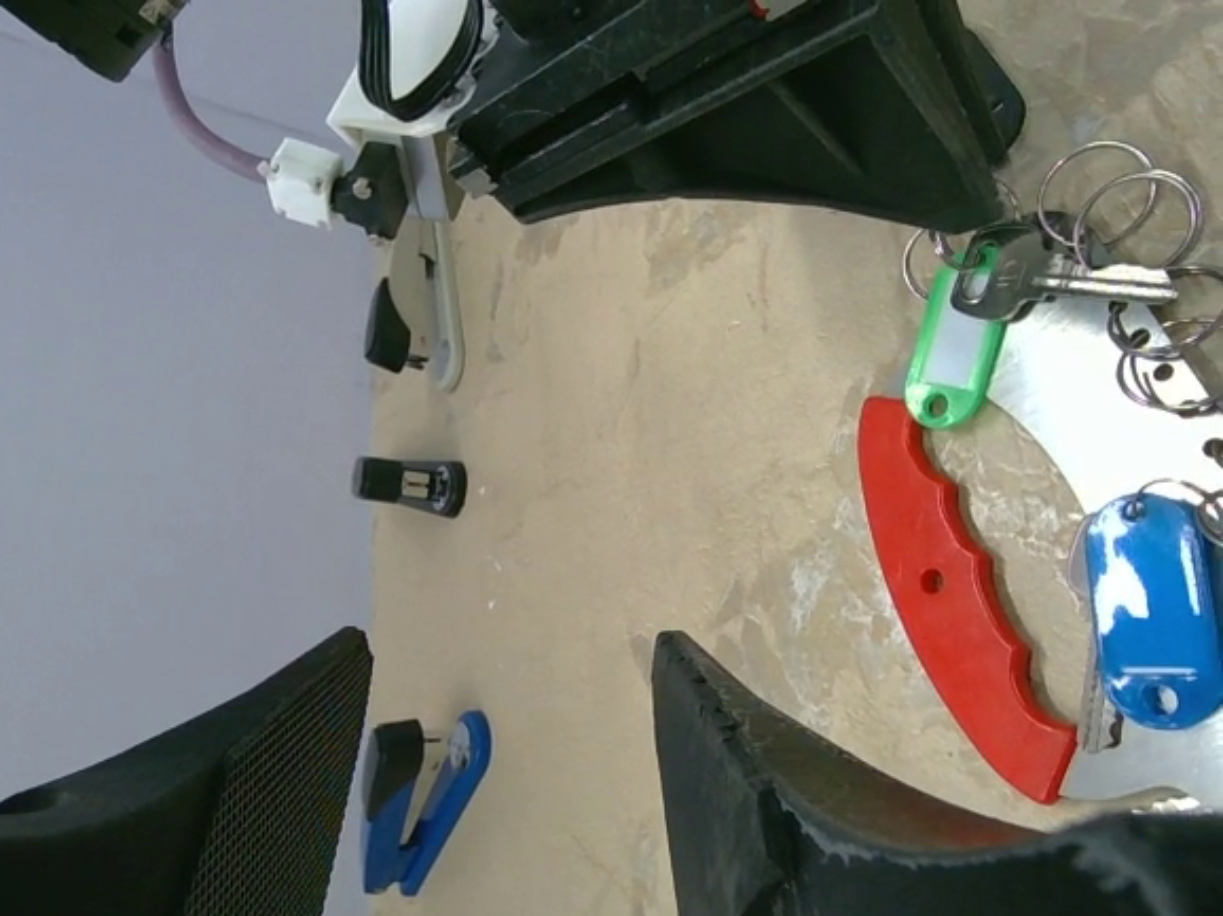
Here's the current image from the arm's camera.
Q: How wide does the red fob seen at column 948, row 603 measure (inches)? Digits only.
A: 1.1
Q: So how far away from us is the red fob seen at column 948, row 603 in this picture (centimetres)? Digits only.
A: 21.4
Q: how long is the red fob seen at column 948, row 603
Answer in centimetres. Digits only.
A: 11.6
